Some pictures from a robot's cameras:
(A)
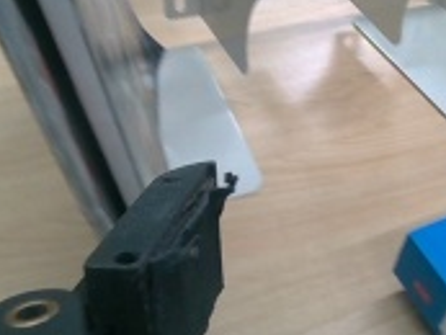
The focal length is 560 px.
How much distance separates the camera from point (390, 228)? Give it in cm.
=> Around 28.1 cm.
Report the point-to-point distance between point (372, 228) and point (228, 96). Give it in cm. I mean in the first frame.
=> Roughly 12.8 cm in a straight line.
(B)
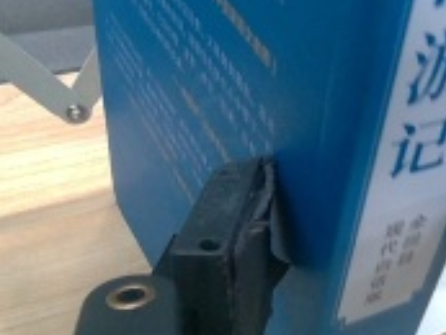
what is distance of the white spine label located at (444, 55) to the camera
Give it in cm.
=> Around 5.7 cm.
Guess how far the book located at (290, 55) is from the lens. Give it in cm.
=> About 7.6 cm from the camera.
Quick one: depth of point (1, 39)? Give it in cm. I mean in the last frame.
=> About 23.7 cm from the camera.
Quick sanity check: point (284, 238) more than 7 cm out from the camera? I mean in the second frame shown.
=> Yes
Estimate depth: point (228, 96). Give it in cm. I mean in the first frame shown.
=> Depth: 35.5 cm.
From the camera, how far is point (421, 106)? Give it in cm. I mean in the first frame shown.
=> 35.2 cm, roughly.
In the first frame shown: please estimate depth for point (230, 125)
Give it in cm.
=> Somewhere near 33.4 cm.
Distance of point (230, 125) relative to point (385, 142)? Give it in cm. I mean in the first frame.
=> Roughly 9.3 cm in a straight line.
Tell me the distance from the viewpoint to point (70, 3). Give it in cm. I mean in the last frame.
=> Estimated at 173.5 cm.
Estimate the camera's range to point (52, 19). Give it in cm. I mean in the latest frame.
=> About 166.4 cm.
